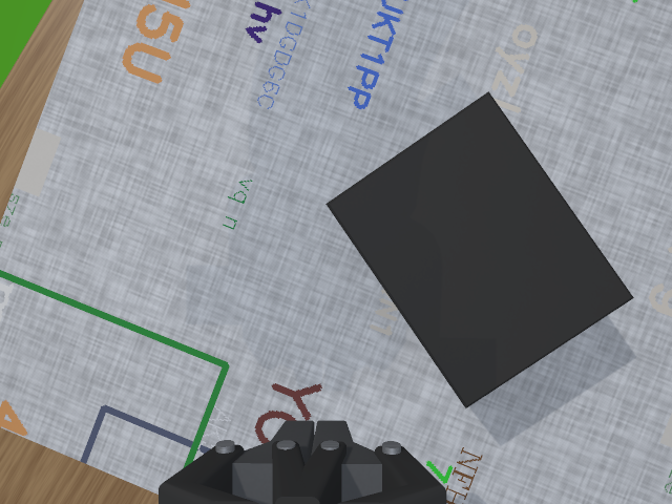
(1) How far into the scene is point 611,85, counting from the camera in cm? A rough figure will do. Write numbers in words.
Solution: Eighteen centimetres
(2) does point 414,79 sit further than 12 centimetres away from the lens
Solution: Yep
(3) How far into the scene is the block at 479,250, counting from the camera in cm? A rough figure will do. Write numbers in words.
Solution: Fourteen centimetres
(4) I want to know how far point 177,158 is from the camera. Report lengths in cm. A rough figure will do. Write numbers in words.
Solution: Nineteen centimetres
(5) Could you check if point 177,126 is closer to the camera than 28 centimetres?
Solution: Yep
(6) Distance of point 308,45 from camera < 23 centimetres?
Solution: Yep
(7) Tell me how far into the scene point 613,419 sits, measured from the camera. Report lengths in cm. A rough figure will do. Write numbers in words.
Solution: Eighteen centimetres
